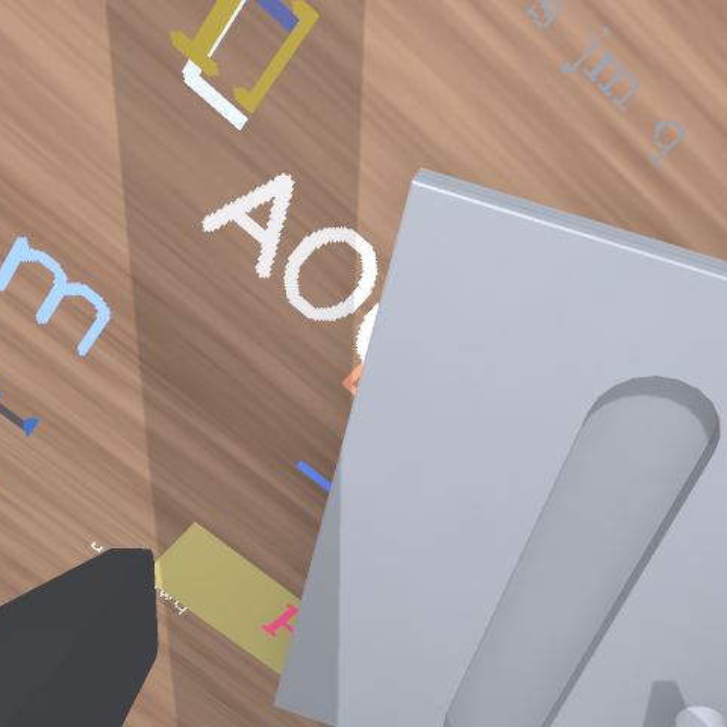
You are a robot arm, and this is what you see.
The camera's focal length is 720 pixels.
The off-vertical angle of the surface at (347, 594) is 90 deg.
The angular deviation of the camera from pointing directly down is 31 deg.
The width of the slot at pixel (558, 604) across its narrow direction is 1.1 inches.
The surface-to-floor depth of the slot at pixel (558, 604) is 0.2 inches.
